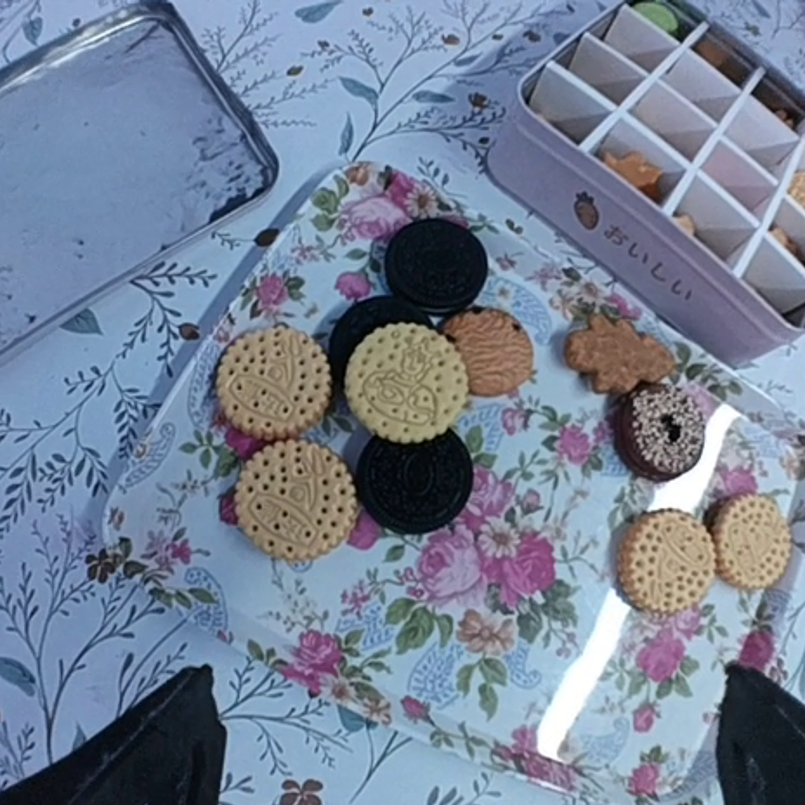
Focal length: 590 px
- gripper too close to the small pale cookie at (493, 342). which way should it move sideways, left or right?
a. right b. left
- b
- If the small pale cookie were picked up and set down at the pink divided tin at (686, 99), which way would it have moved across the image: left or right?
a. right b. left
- a
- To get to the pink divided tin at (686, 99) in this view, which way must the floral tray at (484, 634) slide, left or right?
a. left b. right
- b
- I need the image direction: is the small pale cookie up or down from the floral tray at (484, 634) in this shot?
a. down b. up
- b
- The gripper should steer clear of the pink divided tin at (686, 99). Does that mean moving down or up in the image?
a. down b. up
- a
